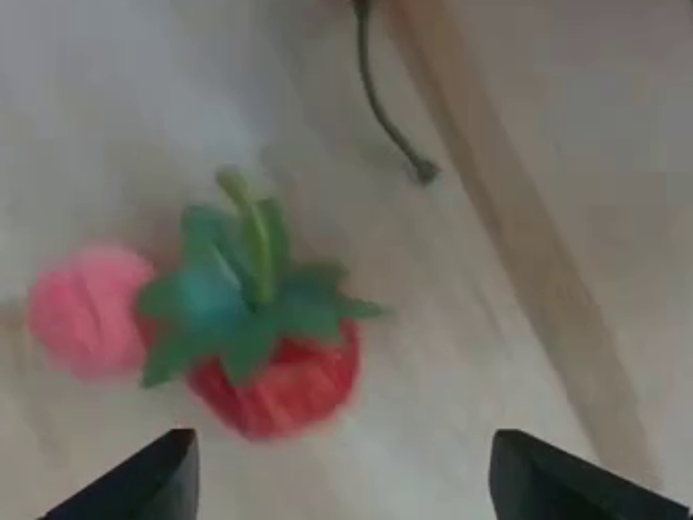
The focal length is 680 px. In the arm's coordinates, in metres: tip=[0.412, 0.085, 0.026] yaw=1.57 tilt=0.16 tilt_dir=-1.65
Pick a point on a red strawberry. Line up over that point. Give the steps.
Red strawberry: pixel (272, 367)
Spot straight below the gripper: (377, 381)
Error right in the image ≈ -0.016 m
Error up in the image ≈ 0.014 m
Image right, in the arm's axes = (cos(yaw), sin(yaw)) = (cos(1.57), sin(1.57)) = (0.001, 1.000)
Image up, in the arm's axes = (-sin(yaw), cos(yaw)) = (-1.000, 0.001)
Move = error right × image right + error up × image up = -0.016 × (0.001, 1.000) + 0.014 × (-1.000, 0.001) = (-0.014, -0.016) m
Target = tip + move = (0.412, 0.085) + (-0.014, -0.016) = (0.398, 0.069) m
Length of the move = √((-0.014)² + (-0.016)²) = 0.021 m
Lined up already (within 0.02 m)? 0.021 ≥ 0.02, so no
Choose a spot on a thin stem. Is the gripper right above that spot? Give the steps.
Thin stem: pixel (363, 52)
Spot straight below the gripper: (377, 381)
Error right in the image ≈ -0.005 m
Error up in the image ≈ 0.062 m
Image right, in the arm's axes = (cos(yaw), sin(yaw)) = (cos(1.57), sin(1.57)) = (0.001, 1.000)
Image up, in the arm's axes = (-sin(yaw), cos(yaw)) = (-1.000, 0.001)
Move = error right × image right + error up × image up = -0.005 × (0.001, 1.000) + 0.062 × (-1.000, 0.001) = (-0.062, -0.005) m
Target = tip + move = (0.412, 0.085) + (-0.062, -0.005) = (0.350, 0.080) m
Length of the move = √((-0.062)² + (-0.005)²) = 0.062 m
Lined up (within 0.02 m)? 0.062 ≥ 0.02, so no
